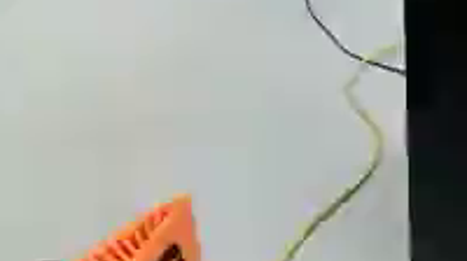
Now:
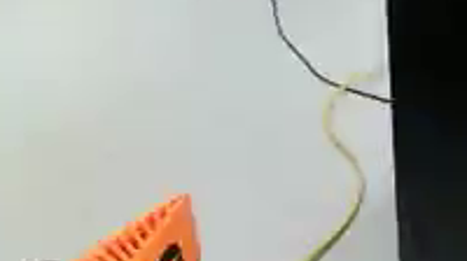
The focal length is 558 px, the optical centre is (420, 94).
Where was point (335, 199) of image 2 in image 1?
[353, 158]
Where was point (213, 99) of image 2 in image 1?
[245, 66]
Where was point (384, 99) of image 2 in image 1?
[400, 70]
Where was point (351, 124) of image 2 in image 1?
[371, 94]
